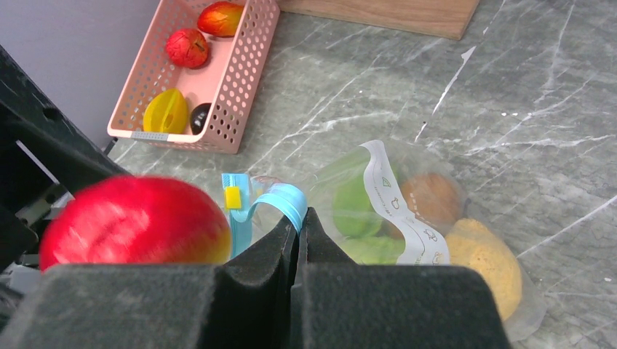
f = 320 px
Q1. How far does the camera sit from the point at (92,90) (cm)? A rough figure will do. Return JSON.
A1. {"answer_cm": 60}

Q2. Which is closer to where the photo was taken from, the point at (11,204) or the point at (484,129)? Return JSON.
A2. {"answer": "point at (11,204)"}

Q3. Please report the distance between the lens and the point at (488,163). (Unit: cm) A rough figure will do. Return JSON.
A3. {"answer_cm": 34}

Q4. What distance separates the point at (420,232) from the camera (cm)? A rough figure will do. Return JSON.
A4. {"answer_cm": 29}

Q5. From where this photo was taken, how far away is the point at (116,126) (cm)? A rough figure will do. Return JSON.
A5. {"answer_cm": 51}

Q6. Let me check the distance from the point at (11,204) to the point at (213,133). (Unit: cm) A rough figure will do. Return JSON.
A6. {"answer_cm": 26}

